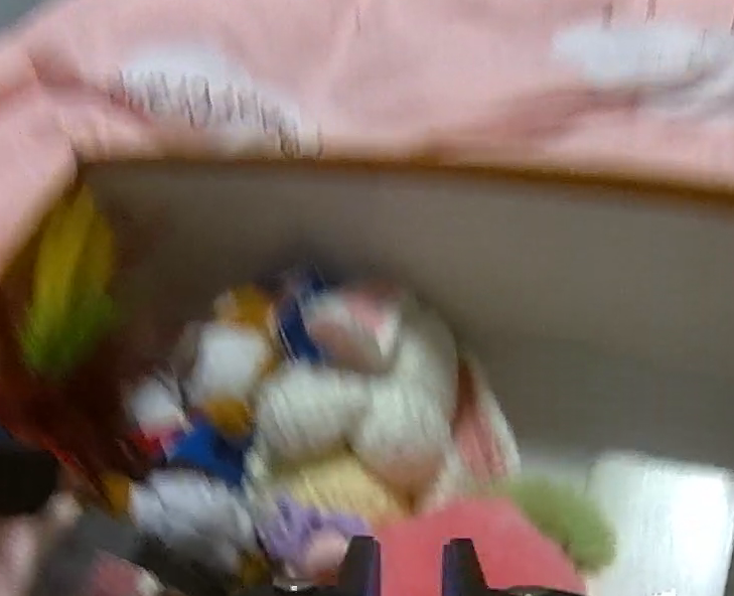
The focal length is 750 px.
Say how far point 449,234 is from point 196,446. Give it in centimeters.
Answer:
Approximately 12.1 cm.
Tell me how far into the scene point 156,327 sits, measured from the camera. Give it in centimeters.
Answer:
Approximately 30.1 cm.
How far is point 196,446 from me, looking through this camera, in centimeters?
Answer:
Approximately 27.3 cm.
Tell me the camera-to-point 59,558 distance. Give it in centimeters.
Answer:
Approximately 23.1 cm.
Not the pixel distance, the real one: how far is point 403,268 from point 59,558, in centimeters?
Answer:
Approximately 16.6 cm.
